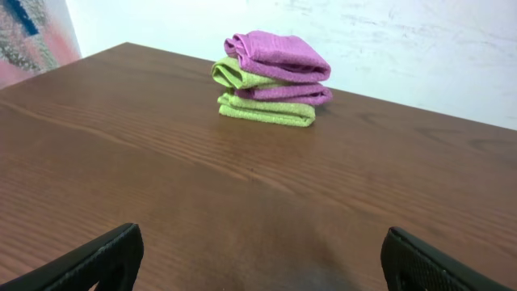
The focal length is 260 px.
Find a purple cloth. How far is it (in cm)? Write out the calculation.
Location: (277, 56)
Edge pixels: (225, 46), (329, 65)
Apparent span = √((329 − 225)² + (65 − 46)²) = 106 px
Actual span ≈ 17.4 cm
Depth = focal length × actual span / apparent span = 260 × 17.4 / 106 = 42.7 cm
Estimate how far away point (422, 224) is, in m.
0.310
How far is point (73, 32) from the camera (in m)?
0.766
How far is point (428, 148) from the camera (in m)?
0.444
